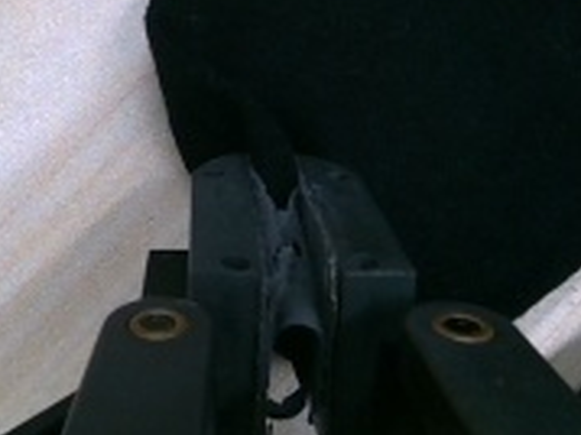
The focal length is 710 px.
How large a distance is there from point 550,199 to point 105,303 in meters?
0.068

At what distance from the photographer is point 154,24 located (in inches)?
4.35

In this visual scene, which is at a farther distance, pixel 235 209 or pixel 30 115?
pixel 30 115

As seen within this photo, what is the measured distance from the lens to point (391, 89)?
10.7cm

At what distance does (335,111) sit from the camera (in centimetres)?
10.4

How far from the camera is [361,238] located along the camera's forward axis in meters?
0.081

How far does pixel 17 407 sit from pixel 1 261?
22mm

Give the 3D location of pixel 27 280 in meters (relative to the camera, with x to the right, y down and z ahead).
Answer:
(-0.041, 0.010, 0.106)

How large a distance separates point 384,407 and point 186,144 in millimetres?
49

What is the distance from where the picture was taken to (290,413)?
0.301ft

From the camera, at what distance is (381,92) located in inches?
4.19

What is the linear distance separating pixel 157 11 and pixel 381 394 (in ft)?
0.231

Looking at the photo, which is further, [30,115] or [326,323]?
[30,115]

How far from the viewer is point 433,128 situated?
10.6 centimetres

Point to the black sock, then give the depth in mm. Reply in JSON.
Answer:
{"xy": [563, 21], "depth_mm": 118}

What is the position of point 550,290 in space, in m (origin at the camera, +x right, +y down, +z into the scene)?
(0.036, 0.010, 0.106)

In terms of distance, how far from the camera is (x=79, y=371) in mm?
105
